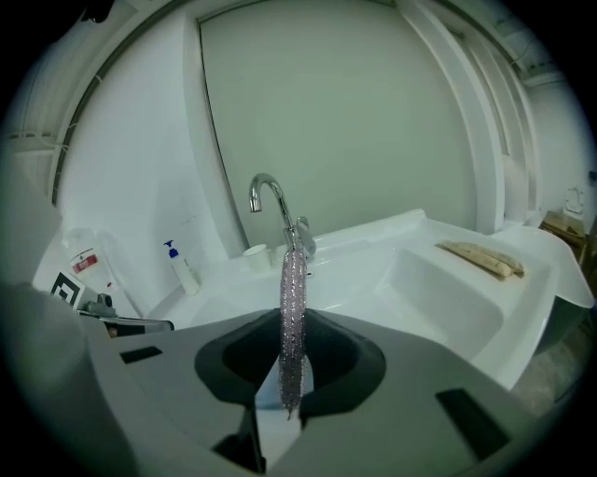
Seen from the camera, of the spot at pixel <227, 177> and the spot at pixel <362, 252> the further one is the spot at pixel <227, 177>.
The real-world distance between the spot at pixel <362, 252> and the spot at pixel <352, 199> is approximately 285 millimetres.
Comparing the spot at pixel <269, 241> and the spot at pixel <187, 271>, the more distant object is the spot at pixel <269, 241>.
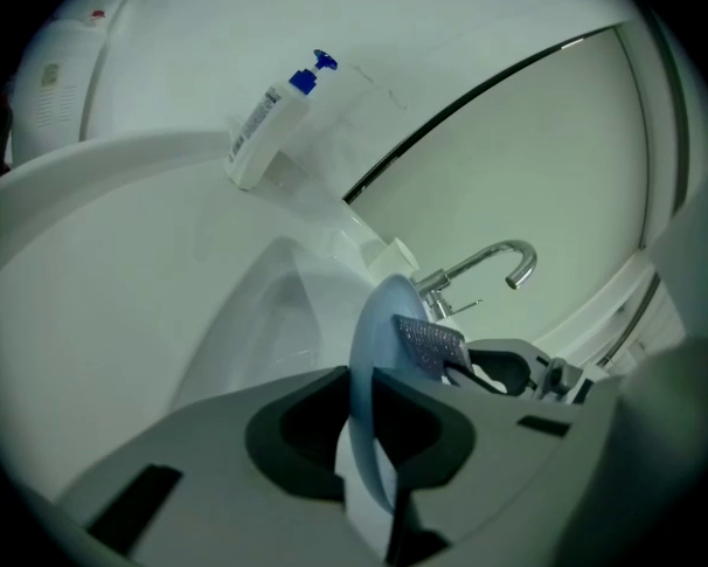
Seen from the camera, of the spot at pixel <395, 188> and the spot at pixel <215, 214> the further one is the spot at pixel <395, 188>.
The real-world distance between the spot at pixel <228, 202> and the spot at pixel <215, 214> is approximately 31 millimetres.
Comparing the spot at pixel <228, 202> and the spot at pixel <403, 158>, the more distant object is the spot at pixel <403, 158>.
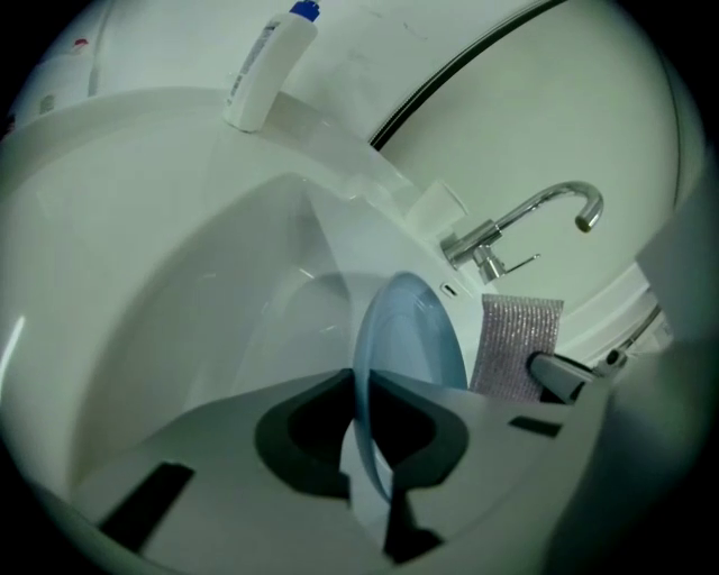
Seen from the camera, of the spot at pixel <410, 268> and the spot at pixel <322, 188> the further one is the spot at pixel <410, 268>.
The real-world distance between the spot at pixel <322, 188> and the spot at pixel <264, 326> is approximately 163 millimetres.
Comparing the spot at pixel <487, 288> and the spot at pixel <351, 263>, the more distant object is the spot at pixel <487, 288>.
